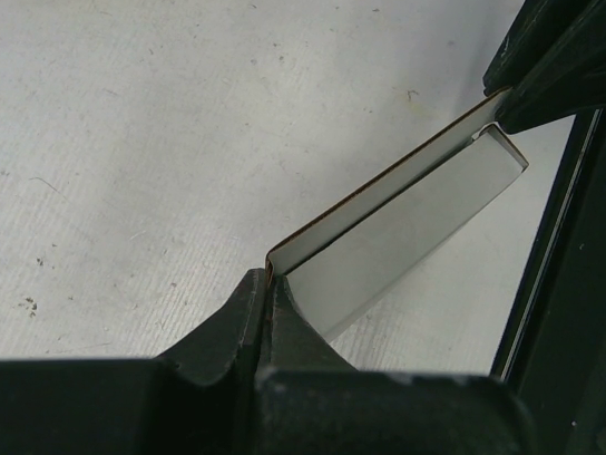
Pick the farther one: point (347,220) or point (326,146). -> That's point (326,146).
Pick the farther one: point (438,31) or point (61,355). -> That's point (438,31).
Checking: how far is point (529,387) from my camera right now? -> About 26.6 centimeters from the camera.
